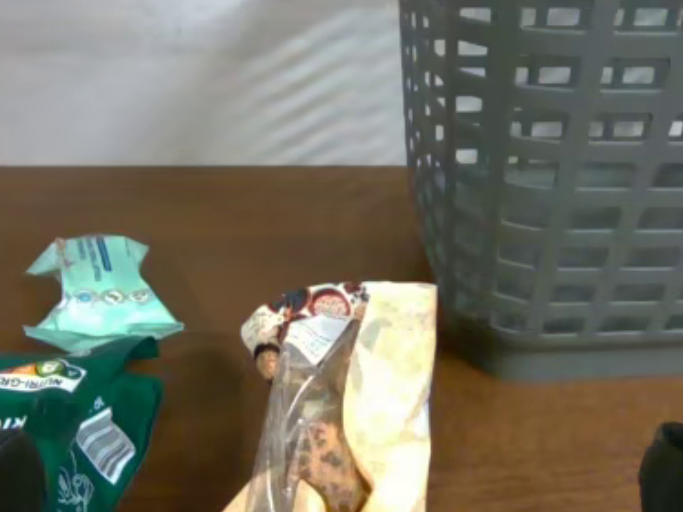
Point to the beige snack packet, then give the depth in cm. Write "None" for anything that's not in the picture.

340,433, 24.3 centimeters

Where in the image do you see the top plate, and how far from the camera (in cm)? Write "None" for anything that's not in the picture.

None

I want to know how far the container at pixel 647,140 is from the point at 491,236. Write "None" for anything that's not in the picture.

The distance is about 8.2 centimeters.

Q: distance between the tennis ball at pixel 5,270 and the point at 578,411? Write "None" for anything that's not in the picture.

None

